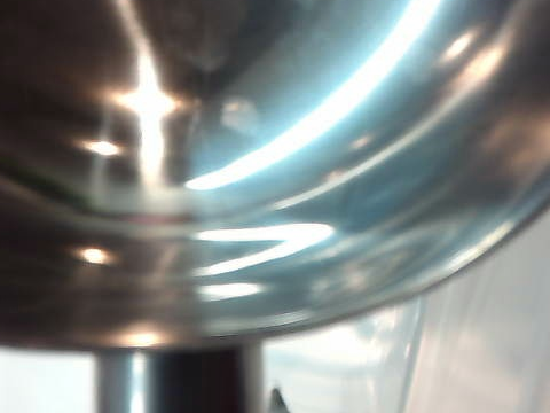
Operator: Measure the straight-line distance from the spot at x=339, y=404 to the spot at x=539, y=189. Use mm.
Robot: 109 mm
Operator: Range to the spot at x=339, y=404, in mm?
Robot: 201 mm
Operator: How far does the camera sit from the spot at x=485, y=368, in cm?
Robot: 19.2 cm
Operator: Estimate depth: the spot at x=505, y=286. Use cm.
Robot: 18.9 cm
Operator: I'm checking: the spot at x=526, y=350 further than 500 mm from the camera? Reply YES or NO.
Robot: NO
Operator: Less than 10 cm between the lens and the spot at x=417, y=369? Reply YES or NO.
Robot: NO
